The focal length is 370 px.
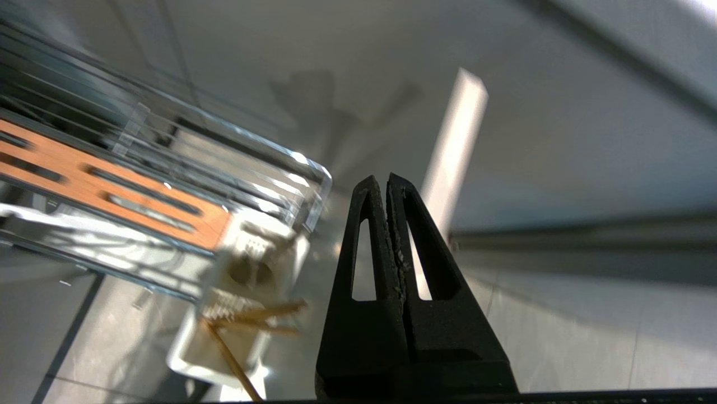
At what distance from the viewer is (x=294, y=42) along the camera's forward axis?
0.357 metres

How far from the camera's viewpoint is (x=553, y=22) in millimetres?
252

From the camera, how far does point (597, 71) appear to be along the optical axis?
28.3 centimetres

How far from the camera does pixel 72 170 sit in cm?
38.4

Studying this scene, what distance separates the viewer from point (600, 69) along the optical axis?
0.279m

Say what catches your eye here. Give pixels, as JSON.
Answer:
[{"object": "pull-out dish rack", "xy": [167, 186]}, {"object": "white cutlery box", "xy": [232, 284]}]

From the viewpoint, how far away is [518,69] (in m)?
0.309

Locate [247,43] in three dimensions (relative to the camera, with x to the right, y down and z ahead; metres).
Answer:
(-0.112, -0.169, 0.378)

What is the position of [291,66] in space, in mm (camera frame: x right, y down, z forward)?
(-71, -152, 396)

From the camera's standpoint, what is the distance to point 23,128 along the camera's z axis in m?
0.380

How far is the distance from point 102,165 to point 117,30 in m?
0.156

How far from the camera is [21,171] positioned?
37.4 cm
